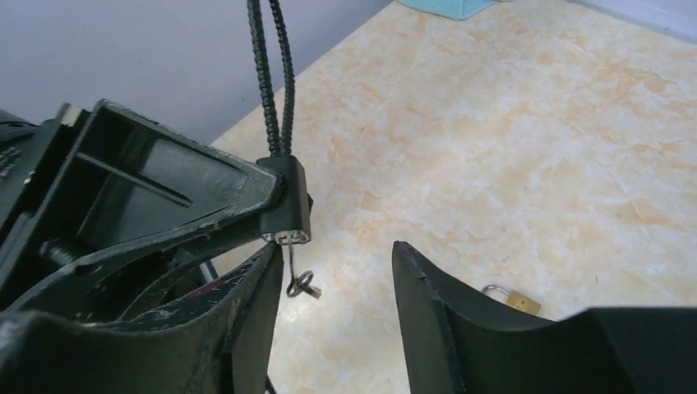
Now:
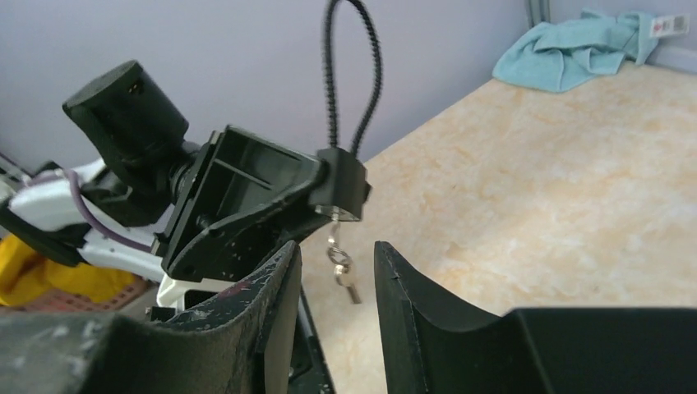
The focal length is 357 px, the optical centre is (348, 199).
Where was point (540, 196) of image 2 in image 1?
[449, 136]
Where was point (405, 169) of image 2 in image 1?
[308, 110]
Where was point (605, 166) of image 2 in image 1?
[507, 102]
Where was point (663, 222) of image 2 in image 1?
[557, 158]
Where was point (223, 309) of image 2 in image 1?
on the gripper
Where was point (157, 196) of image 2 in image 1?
moved
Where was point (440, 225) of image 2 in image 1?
[352, 173]
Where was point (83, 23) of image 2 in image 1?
out of view
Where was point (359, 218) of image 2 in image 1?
moved
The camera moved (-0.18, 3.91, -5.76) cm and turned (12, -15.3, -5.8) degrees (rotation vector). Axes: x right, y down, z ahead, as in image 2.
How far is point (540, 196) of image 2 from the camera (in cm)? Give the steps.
In image 1: (449, 136)
Lens distortion: small
Without the rotation = (449, 136) rotated by (-12, 15.3, 5.8) degrees = (564, 226)
Disparity in y = 226 − 196 = 30 px
Pixels from centre = 226 − 199 = 27 px
Depth = (focal length × move down − pixels from centre × move ahead) / disparity = (357 × 3.91 − 27 × (-5.76)) / 30 = (1395.87 − (-155.52)) / 30 = 1551.39 / 30 = 51.7 cm
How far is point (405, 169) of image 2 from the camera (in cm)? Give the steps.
In image 1: (308, 110)
Lens distortion: small
Without the rotation = (308, 110) rotated by (-12, 15.3, 5.8) degrees = (409, 188)
Disparity in y = 188 − 169 = 19 px
Pixels from centre = 188 − 199 = -11 px
Depth = (focal length × move down − pixels from centre × move ahead) / disparity = (357 × 3.91 − (-11) × (-5.76)) / 19 = (1395.87 − 63.36) / 19 = 1332.51 / 19 = 70.1 cm
